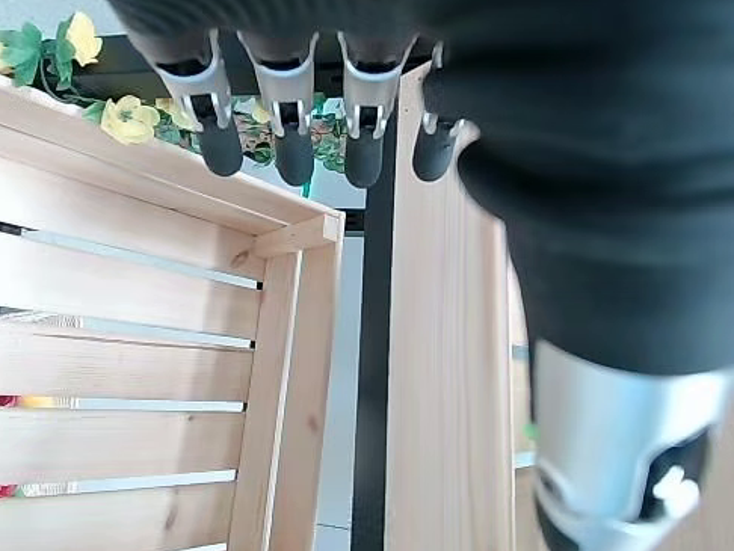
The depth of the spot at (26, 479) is 0.34 m.
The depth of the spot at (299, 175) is 0.19 m.
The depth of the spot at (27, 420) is 0.34 m.
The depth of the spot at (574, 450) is 0.07 m.
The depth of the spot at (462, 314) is 0.20 m.
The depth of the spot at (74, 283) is 0.38 m.
